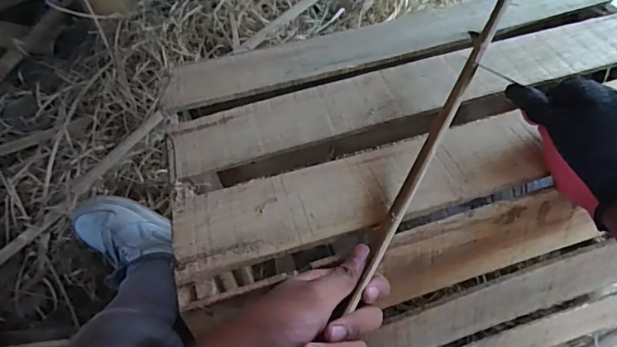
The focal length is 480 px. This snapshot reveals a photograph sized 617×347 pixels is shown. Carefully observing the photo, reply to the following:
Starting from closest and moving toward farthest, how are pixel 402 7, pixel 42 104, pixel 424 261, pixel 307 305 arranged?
pixel 307 305
pixel 424 261
pixel 402 7
pixel 42 104

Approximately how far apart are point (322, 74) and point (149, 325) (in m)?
0.388

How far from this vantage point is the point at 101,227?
83.2 centimetres

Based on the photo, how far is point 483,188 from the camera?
406mm

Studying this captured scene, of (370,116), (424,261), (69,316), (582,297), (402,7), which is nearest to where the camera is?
(424,261)

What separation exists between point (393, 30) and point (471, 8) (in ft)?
0.386

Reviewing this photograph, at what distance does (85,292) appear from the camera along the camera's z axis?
87.2 centimetres

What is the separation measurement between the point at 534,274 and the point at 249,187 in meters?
0.312

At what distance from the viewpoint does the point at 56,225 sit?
0.938 metres

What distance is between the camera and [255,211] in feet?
1.404

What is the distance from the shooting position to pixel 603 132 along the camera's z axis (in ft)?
1.175

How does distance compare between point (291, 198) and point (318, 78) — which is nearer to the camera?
point (291, 198)

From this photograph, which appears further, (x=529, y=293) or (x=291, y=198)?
(x=529, y=293)

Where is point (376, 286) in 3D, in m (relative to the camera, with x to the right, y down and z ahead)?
(0.051, 0.083, 0.349)

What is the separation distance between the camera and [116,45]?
1075 millimetres

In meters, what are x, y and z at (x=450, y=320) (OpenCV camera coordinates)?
(0.156, 0.160, 0.506)

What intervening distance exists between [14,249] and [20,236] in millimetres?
25

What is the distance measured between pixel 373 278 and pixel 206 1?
88.2 centimetres

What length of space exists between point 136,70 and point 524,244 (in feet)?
2.781

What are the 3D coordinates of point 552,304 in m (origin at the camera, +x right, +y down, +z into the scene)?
(0.292, 0.156, 0.538)

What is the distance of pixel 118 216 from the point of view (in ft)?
2.730

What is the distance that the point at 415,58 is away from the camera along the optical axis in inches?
22.47

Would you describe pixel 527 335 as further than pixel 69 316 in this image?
No
